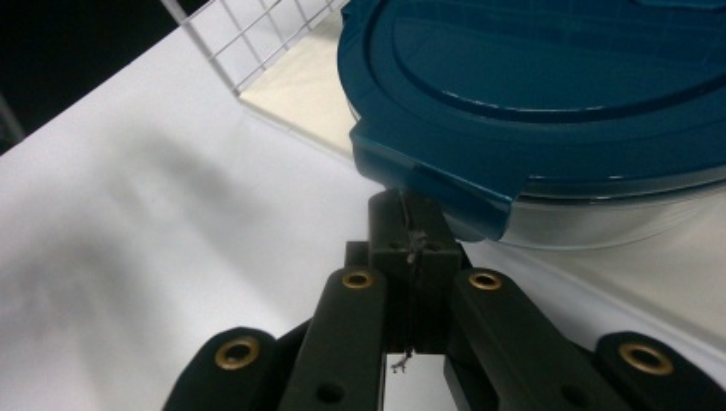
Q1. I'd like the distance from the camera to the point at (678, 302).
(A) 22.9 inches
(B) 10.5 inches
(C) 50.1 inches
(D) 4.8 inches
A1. (D)

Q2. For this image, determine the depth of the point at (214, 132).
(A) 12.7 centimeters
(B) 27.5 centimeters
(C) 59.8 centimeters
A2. (B)

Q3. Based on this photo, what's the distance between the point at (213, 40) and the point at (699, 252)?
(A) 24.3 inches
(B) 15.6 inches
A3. (B)

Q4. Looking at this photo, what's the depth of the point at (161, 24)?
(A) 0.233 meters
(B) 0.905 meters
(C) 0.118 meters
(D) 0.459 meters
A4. (D)

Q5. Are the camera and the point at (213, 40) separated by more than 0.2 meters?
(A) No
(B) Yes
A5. (B)

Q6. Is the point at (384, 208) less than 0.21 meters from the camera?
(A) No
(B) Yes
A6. (B)

